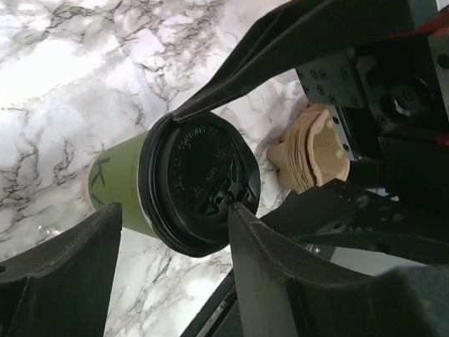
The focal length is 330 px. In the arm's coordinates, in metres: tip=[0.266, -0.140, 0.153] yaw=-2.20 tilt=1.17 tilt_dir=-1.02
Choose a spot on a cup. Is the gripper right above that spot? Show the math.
Cup: at (177, 176)
Spot straight below the gripper: (58, 211)
Error right in the image ≈ 0.020 m
Error up in the image ≈ 0.018 m
Image right, in the arm's axes = (cos(yaw), sin(yaw)) = (cos(-2.20), sin(-2.20)) = (-0.589, -0.808)
Image up, in the arm's axes = (-sin(yaw), cos(yaw)) = (0.808, -0.589)
Move = error right × image right + error up × image up = 0.020 × (-0.589, -0.808) + 0.018 × (0.808, -0.589) = (0.003, -0.027) m
Goal = tip + move = (0.266, -0.140) + (0.003, -0.027) = (0.269, -0.167) m
Distance to move = √(0.003² + (-0.027)²) = 0.027 m
Lined up (within 0.02 m)? 0.027 ≥ 0.02, so no
